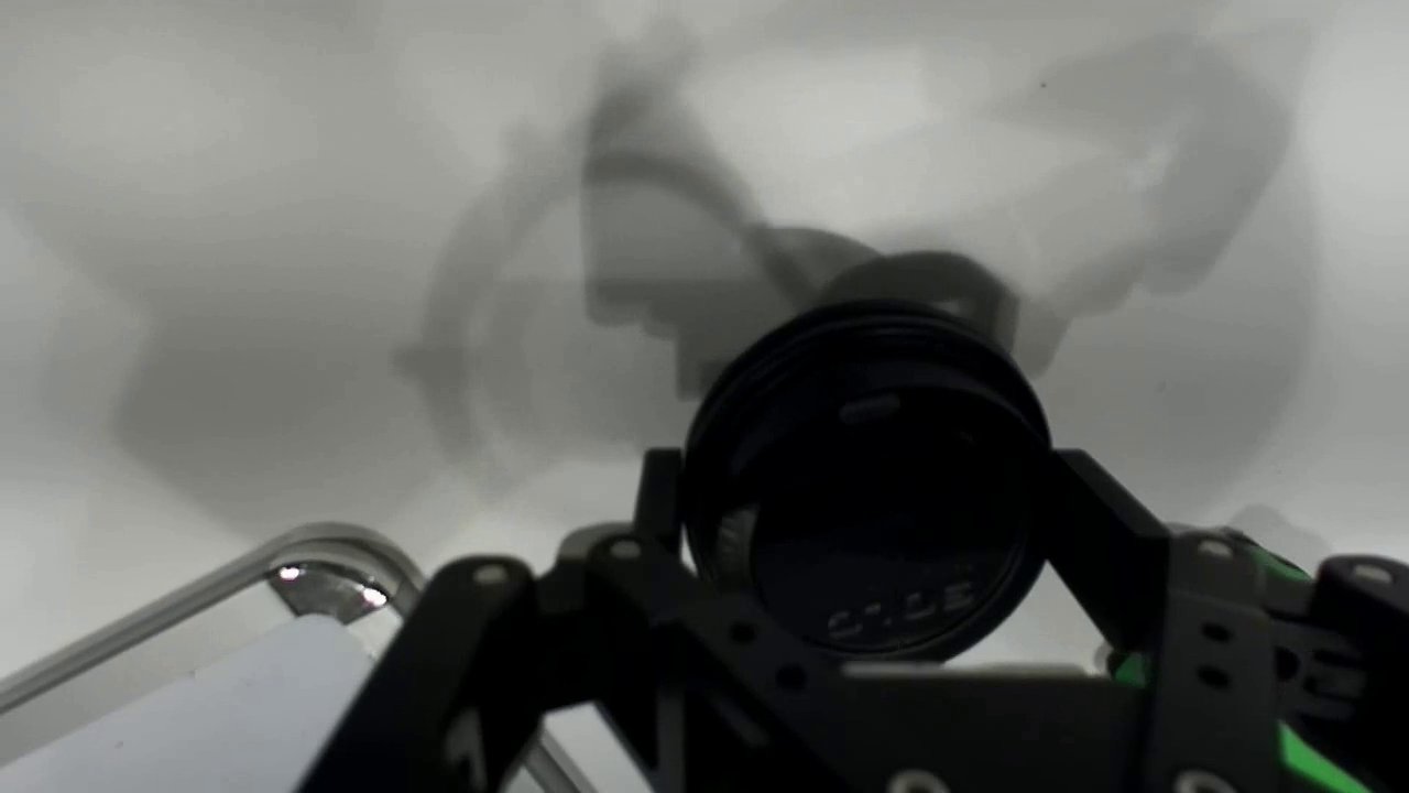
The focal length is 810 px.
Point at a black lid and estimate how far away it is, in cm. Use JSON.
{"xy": [870, 529], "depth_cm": 15.2}
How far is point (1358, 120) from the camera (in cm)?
18.4
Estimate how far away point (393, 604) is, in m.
0.197
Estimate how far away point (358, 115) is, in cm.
16.6
